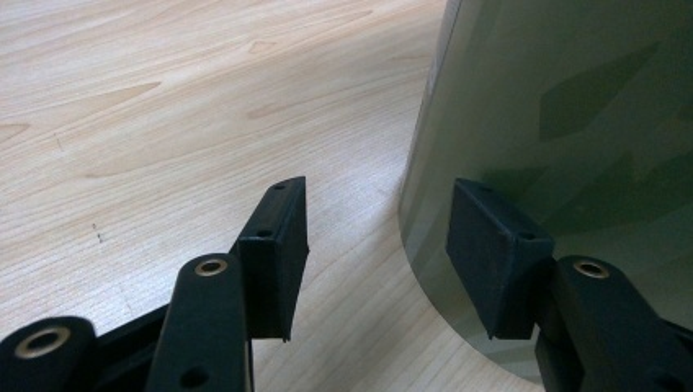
measured distance the spot at pixel (319, 203) to the spot at pixel (666, 129) (m): 0.147
further back: the spot at pixel (241, 334) or the spot at pixel (319, 203): spot at pixel (319, 203)
distance from camera to the spot at pixel (584, 338) (m): 0.056
the spot at pixel (512, 322) ↔ the spot at pixel (584, 338) distance (m): 0.022
the spot at pixel (666, 129) distance to camera (m): 0.063
3D distance between the spot at pixel (464, 276) and the spot at pixel (241, 334) (m): 0.062
the spot at pixel (512, 322) z-depth (m): 0.078
depth reading for the spot at pixel (198, 149) (m): 0.201
